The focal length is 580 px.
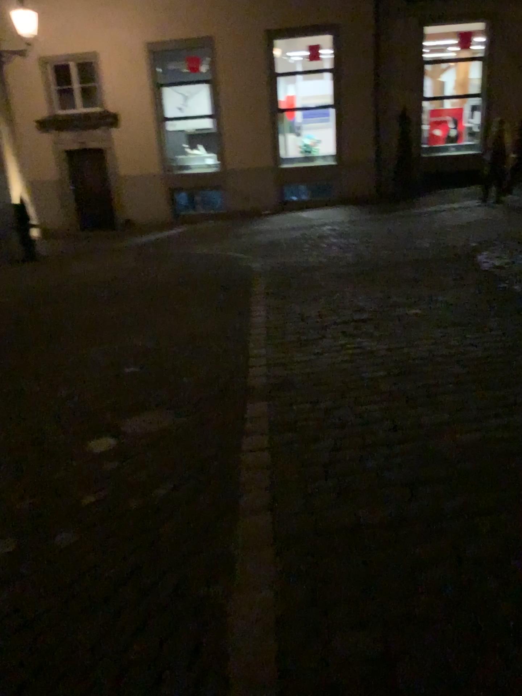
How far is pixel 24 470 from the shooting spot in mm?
2902

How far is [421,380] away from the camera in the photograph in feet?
11.6

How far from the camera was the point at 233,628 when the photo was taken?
1.84 meters

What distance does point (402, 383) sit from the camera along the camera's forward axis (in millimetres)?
3527

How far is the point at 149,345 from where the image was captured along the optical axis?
15.9ft

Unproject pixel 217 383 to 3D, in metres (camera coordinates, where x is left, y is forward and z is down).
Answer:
(0.29, 3.91, 0.29)

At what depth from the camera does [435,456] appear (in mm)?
2664

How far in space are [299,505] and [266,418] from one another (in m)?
0.90

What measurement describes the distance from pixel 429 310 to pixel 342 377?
5.07 feet

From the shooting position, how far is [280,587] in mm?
1981

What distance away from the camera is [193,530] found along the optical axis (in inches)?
92.6

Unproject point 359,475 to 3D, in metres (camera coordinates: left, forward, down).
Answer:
(-0.44, 2.60, 0.61)

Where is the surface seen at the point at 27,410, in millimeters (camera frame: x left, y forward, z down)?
(1473, 3678, 444)

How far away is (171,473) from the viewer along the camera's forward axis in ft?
9.20

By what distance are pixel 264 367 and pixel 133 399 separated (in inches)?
36.8

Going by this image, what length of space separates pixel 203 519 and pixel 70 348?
2.94 metres
